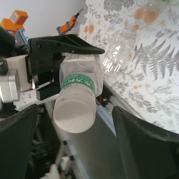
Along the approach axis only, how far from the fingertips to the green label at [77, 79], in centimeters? 3.0 centimeters
